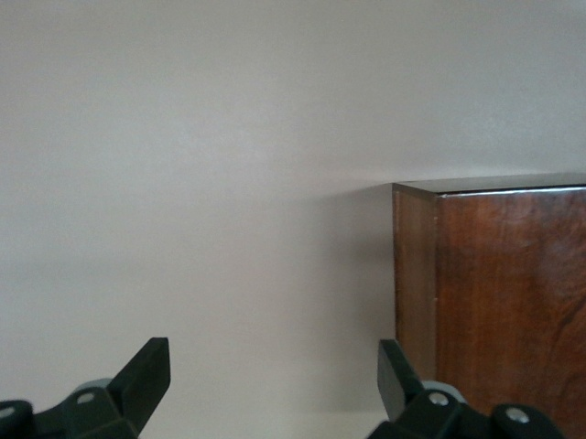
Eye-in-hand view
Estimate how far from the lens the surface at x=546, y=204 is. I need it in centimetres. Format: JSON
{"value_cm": 35.4}
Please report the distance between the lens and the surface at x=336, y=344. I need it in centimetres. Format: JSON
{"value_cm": 61.2}
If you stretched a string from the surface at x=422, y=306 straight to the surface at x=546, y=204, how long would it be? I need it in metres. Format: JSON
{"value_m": 0.172}
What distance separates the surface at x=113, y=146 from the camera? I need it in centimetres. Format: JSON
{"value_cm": 58.0}
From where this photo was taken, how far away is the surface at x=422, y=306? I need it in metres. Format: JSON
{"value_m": 0.427}
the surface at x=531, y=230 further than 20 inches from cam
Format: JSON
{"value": false}
